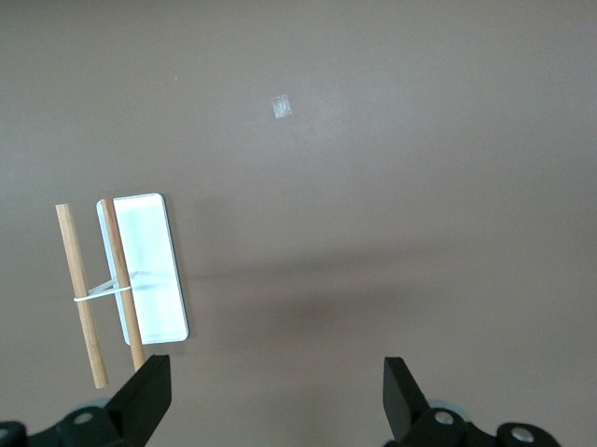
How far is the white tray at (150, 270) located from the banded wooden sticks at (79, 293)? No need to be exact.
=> 13 cm.
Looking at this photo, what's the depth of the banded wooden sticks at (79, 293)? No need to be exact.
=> 44 cm.
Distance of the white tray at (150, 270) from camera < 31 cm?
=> No.
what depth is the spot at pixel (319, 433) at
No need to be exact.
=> 59 cm.
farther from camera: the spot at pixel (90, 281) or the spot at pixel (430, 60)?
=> The spot at pixel (90, 281).
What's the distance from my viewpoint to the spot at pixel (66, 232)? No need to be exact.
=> 43 cm.
